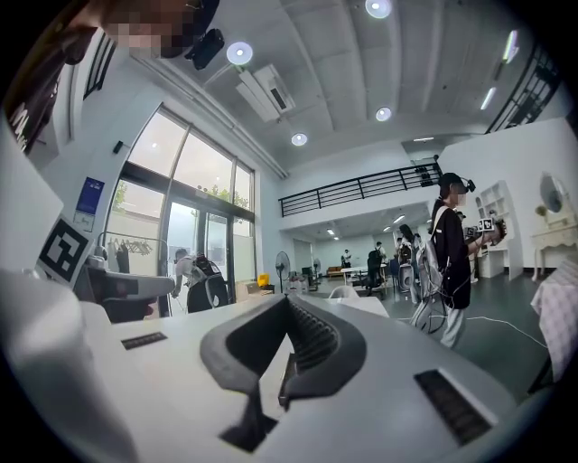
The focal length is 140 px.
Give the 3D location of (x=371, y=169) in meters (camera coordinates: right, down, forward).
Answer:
(2.850, -2.046, 4.102)

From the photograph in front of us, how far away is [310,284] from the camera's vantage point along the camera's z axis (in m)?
5.972

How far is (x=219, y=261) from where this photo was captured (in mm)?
2892

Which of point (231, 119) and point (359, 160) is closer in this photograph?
point (231, 119)

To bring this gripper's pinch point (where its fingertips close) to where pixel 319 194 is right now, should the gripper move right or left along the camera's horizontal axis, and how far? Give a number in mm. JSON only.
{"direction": "right", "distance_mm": 1081}

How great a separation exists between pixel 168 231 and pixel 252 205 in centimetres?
278.5

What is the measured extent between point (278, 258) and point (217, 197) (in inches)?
87.05

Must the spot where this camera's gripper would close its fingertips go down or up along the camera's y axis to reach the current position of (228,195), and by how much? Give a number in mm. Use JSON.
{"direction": "up", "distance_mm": 973}

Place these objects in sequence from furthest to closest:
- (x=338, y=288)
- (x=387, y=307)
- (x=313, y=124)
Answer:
(x=313, y=124) → (x=387, y=307) → (x=338, y=288)

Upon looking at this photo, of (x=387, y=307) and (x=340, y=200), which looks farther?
(x=340, y=200)

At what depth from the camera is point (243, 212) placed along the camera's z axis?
3.886 metres

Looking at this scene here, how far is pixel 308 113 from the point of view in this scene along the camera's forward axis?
3966mm

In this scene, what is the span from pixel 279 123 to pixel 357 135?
3.047 metres

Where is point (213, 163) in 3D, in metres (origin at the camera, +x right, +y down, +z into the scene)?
(-2.087, -1.784, 3.234)

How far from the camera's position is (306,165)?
5333 mm

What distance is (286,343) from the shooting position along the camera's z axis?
21.65 inches

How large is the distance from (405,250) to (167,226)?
14.546ft

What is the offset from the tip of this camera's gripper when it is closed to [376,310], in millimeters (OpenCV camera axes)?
(603, 515, 654)

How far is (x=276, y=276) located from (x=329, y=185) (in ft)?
11.895

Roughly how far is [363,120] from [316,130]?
1.933 meters

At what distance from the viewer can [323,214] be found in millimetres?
4451

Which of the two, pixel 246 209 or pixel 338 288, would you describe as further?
pixel 246 209

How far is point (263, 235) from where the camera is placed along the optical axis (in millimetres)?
4219

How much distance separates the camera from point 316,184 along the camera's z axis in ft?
16.248

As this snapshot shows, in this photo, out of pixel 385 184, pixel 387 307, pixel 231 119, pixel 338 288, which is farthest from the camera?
pixel 385 184

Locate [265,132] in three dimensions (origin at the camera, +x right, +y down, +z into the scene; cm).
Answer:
(-94.6, -367.2, 453.8)

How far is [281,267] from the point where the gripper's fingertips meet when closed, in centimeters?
357.1
